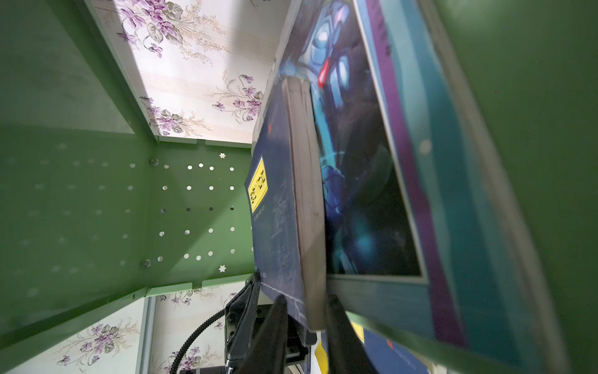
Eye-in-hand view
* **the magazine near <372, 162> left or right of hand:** right
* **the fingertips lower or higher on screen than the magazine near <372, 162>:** lower
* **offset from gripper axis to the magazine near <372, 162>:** 2.7 centimeters right; 6.0 centimeters up
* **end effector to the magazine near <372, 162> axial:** 1.0 centimeters
